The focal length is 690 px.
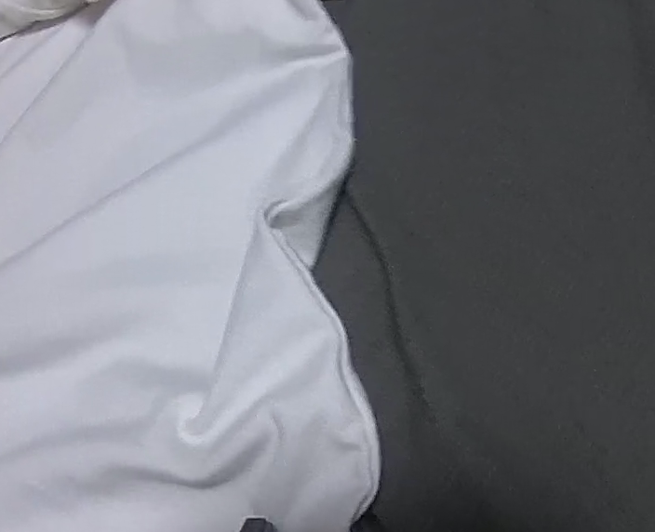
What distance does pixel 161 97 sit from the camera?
0.227 m

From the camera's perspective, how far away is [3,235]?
0.736 feet

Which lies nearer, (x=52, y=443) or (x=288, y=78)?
(x=52, y=443)

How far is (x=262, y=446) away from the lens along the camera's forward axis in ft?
0.481

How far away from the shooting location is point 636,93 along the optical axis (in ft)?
0.608

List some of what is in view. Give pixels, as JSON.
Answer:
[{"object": "white shirt", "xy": [40, 246]}]

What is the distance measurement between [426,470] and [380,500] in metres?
0.013

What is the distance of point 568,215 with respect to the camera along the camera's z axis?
17.3cm

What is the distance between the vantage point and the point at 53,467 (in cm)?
16.0

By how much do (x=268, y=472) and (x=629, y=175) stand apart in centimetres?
12.0

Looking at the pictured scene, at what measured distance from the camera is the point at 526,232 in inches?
6.84

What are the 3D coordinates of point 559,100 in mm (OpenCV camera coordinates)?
(67, -50, 191)

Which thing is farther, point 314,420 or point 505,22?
point 505,22

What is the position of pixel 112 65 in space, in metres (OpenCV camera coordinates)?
(-0.078, -0.076, 0.242)

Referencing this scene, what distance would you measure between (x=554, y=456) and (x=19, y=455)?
134 mm

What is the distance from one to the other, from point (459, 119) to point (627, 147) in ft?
0.161

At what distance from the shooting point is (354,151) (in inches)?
7.95
